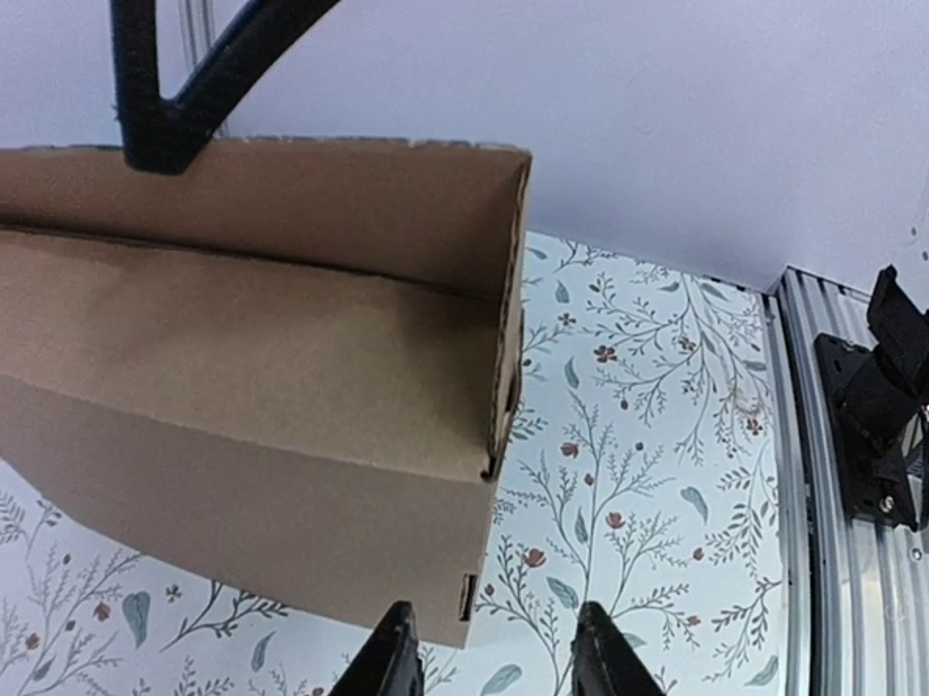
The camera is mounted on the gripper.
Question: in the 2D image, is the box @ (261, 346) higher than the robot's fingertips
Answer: Yes.

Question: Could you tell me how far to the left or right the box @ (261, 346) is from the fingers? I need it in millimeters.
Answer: Estimate: 62 millimeters to the left.

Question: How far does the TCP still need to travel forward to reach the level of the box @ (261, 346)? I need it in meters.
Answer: The box @ (261, 346): 0.057 meters.

